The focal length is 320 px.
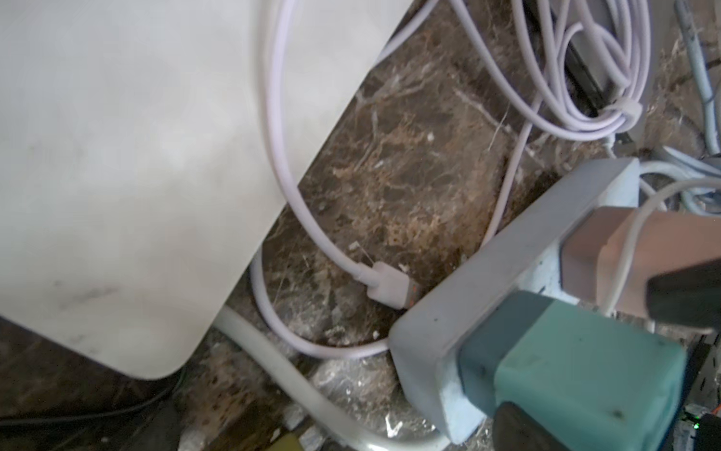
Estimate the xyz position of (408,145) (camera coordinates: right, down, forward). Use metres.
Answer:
(0.020, -0.032, 0.144)

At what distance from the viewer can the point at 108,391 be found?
0.082m

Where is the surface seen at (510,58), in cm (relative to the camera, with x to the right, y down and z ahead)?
(7.9, -8.3, 18.5)

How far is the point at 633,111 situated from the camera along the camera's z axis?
20.2 centimetres

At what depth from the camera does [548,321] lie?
112 mm

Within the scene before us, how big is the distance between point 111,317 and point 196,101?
0.054 meters

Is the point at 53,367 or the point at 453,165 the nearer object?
the point at 53,367

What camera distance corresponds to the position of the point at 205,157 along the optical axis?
0.270 ft

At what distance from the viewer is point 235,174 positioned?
3.41 inches

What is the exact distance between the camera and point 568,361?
0.323 feet

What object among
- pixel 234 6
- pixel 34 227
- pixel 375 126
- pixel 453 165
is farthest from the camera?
pixel 453 165

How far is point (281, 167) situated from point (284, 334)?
2.07 inches

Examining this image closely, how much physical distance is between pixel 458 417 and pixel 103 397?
11.3 centimetres

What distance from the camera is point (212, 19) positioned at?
8.4 centimetres

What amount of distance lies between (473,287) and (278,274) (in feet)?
0.252

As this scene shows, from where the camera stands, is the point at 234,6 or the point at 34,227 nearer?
the point at 34,227

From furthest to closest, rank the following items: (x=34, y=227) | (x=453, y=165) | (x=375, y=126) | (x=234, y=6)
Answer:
(x=453, y=165) > (x=375, y=126) > (x=234, y=6) > (x=34, y=227)

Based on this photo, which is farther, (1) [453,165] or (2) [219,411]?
(1) [453,165]

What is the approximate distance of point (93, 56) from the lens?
0.069 m

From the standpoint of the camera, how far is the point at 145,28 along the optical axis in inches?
2.97

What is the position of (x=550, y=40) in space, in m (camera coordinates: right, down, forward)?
(0.090, -0.083, 0.168)

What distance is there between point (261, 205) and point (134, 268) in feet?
0.114

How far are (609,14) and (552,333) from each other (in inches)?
7.95
